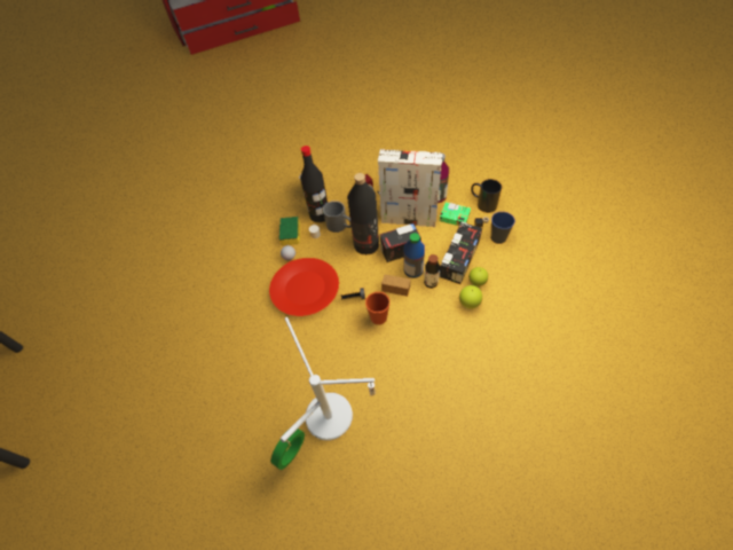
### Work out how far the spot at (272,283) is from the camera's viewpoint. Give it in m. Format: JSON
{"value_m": 1.48}

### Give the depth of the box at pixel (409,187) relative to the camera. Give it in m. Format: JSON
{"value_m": 1.46}

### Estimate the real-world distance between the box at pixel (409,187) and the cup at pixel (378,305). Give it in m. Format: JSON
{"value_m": 0.39}

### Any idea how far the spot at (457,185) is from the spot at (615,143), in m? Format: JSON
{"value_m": 0.66}

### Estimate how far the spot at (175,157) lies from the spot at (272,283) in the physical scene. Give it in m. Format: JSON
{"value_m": 0.83}

